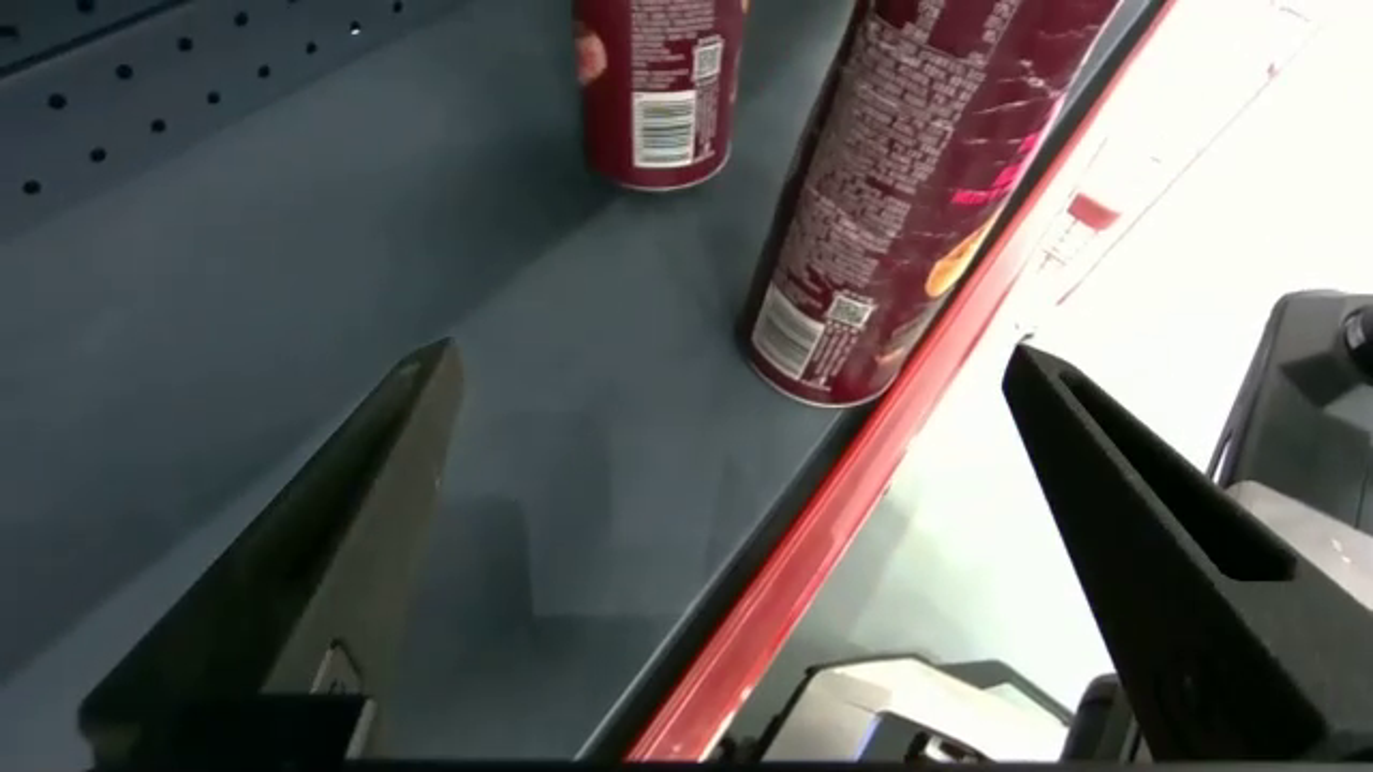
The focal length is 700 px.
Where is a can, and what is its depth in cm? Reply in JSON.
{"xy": [659, 46], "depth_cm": 25.1}
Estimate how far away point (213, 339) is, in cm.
25.0
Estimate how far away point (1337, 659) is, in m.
0.071
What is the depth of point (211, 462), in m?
0.227
